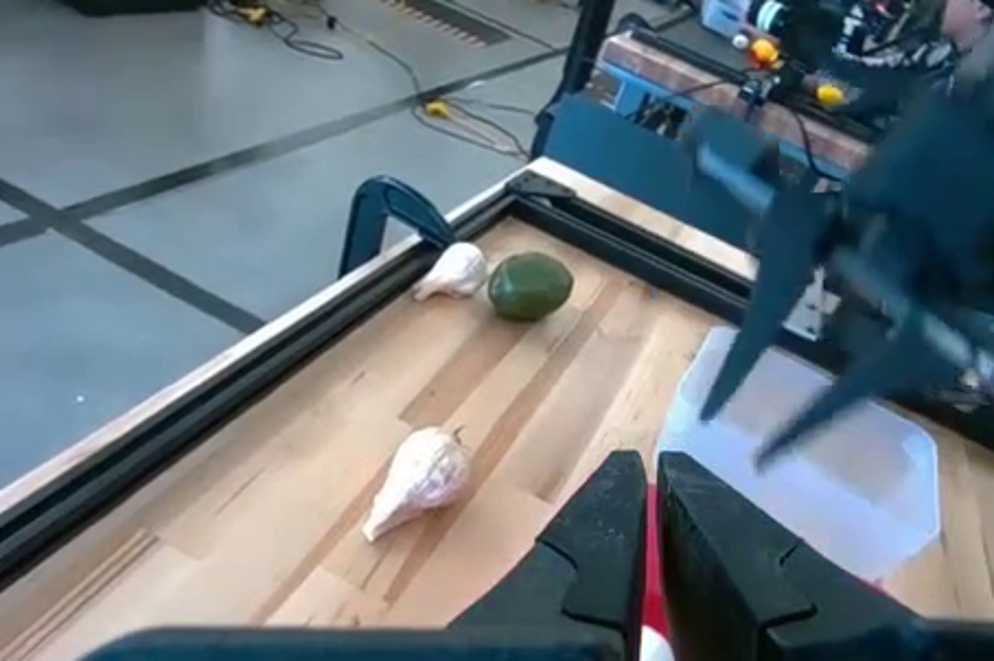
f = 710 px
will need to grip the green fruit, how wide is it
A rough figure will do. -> 7 cm
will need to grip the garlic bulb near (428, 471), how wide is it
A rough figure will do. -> 3 cm
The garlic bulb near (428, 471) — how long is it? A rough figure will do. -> 7 cm
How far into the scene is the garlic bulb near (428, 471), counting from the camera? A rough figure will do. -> 38 cm
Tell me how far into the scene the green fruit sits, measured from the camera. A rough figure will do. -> 56 cm
